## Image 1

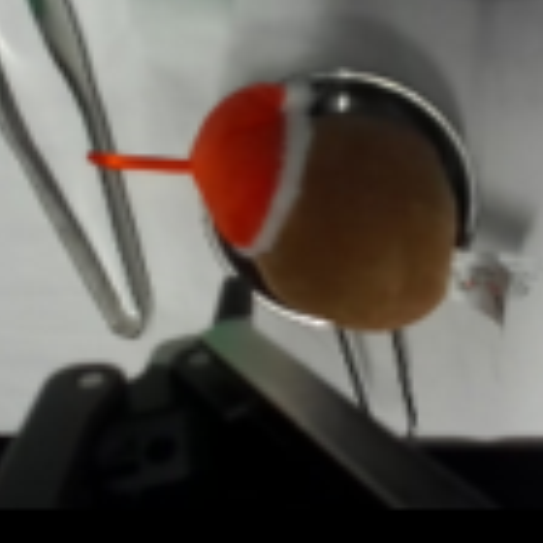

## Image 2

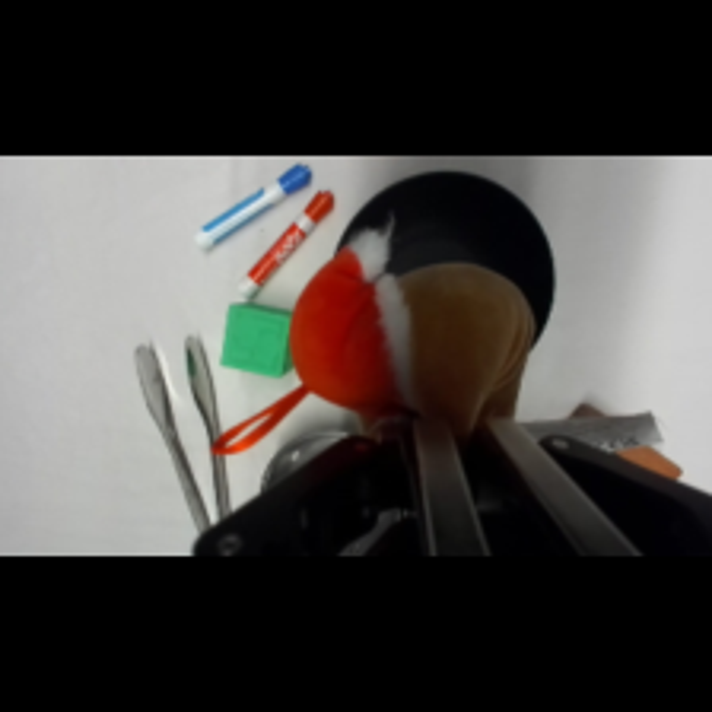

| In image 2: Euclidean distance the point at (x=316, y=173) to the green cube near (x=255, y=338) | 16.7 centimetres |
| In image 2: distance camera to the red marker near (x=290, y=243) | 35.8 centimetres |
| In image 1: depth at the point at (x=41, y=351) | 40.0 centimetres |
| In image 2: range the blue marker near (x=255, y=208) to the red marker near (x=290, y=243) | 4.5 centimetres |
